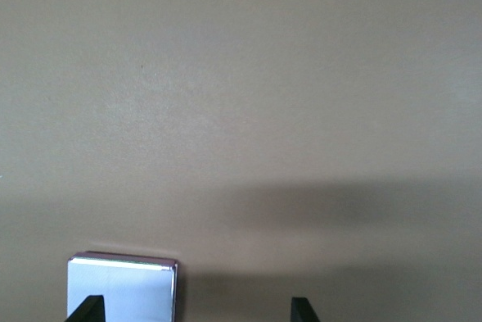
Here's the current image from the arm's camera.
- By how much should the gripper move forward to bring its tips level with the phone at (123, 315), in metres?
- 0.047 metres
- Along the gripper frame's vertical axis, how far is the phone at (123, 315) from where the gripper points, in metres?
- down by 0.031 metres
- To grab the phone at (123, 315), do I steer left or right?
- left
